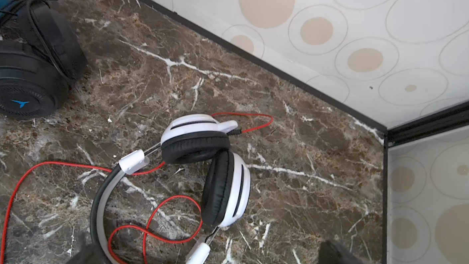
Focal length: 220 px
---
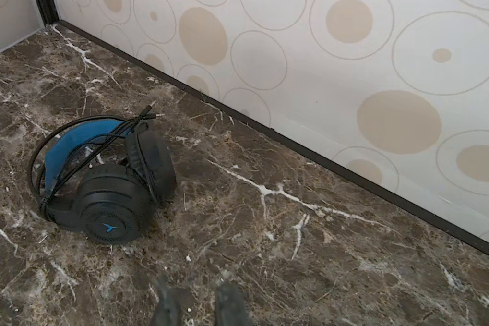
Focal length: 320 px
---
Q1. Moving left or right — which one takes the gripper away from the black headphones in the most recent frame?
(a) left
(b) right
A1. (b)

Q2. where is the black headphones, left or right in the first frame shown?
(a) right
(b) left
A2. (b)

